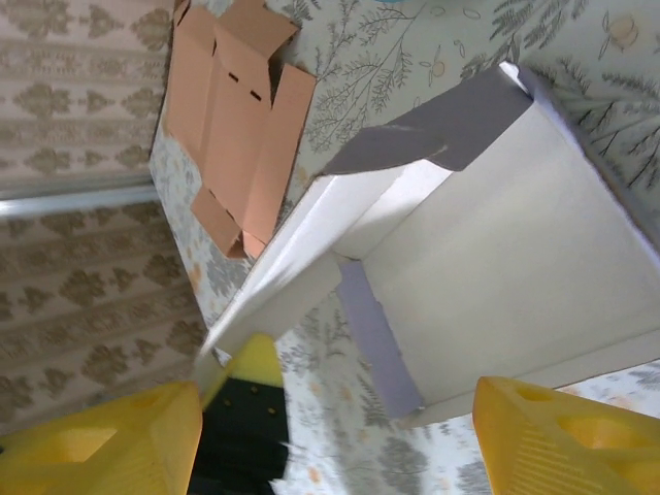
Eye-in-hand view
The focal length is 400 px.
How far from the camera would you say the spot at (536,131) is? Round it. ~22 cm
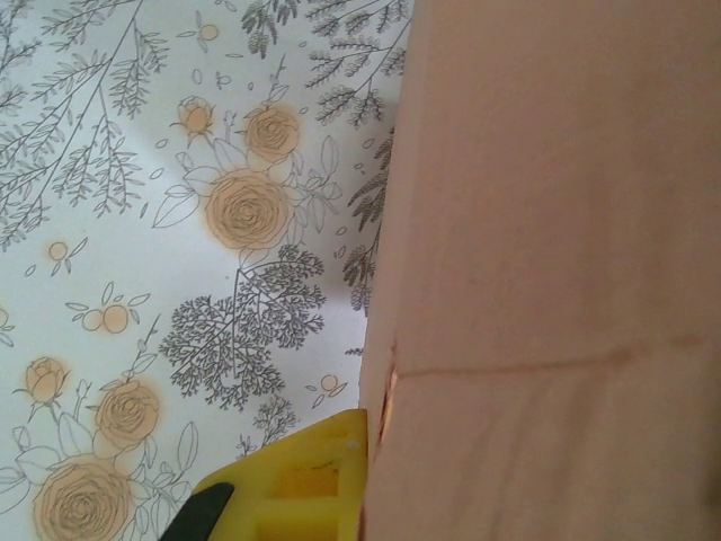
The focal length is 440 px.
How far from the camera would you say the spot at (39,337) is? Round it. ~20 cm
